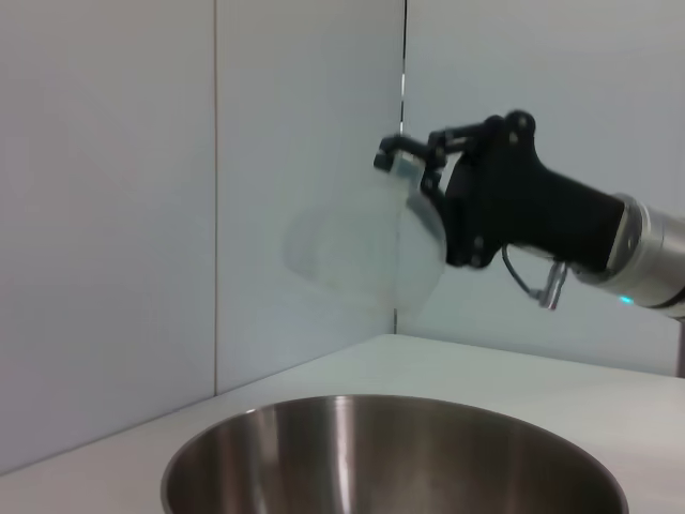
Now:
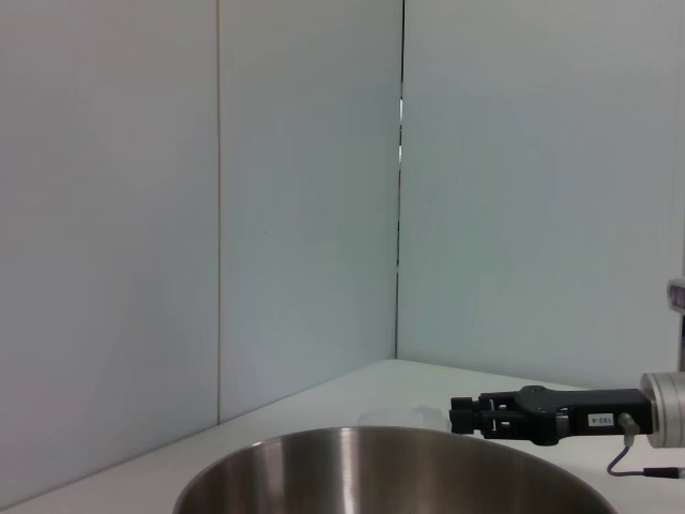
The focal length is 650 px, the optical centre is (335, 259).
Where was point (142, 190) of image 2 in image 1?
[136, 156]
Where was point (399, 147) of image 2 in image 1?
[400, 123]
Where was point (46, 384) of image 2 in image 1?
[38, 353]
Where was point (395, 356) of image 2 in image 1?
[394, 330]
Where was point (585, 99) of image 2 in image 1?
[591, 68]
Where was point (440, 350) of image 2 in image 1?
[440, 325]
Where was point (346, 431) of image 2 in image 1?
[341, 399]
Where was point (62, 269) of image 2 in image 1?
[53, 236]
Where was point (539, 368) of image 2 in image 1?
[540, 343]
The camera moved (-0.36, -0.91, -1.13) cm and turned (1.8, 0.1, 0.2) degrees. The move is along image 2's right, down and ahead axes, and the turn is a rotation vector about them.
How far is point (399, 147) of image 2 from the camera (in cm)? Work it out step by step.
Same point in image 1: (400, 123)
Lens distortion: small
Without the rotation = (400, 123) rotated by (-1.8, -0.1, -0.2) degrees = (398, 144)
Parallax in y = 144 - 147 = -3 px, too small to triangulate
Depth ≈ 103.0 cm
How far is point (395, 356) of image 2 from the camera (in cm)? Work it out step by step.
Same point in image 1: (394, 330)
Lens distortion: small
Without the rotation = (394, 330) rotated by (-1.8, -0.1, -0.2) degrees = (393, 351)
Parallax in y = 351 - 356 = -5 px, too small to triangulate
Depth ≈ 105.8 cm
